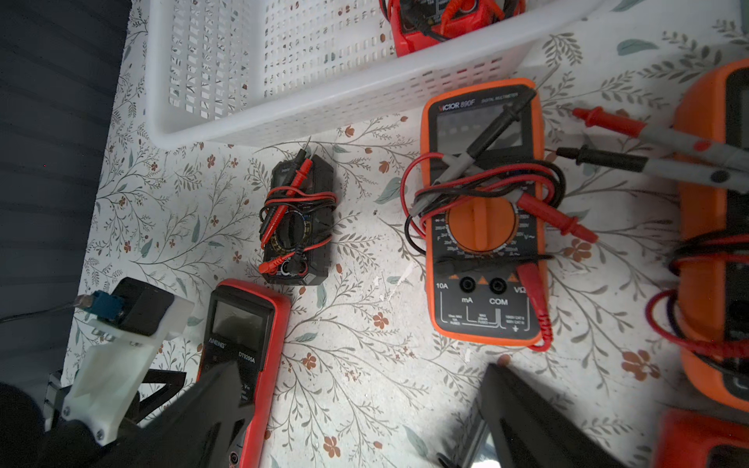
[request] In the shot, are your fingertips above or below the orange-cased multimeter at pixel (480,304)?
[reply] below
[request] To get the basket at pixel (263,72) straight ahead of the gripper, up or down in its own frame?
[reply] up
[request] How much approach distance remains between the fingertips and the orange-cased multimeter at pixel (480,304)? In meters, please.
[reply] 0.082 meters
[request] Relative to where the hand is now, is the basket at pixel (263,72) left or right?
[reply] left
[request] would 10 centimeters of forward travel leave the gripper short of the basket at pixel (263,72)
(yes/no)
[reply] yes
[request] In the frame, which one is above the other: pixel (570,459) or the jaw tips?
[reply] the jaw tips
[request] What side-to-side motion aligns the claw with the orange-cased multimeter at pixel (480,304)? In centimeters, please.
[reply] right: 8.1 centimeters
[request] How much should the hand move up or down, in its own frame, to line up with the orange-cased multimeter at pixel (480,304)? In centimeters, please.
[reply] down: 3.8 centimeters
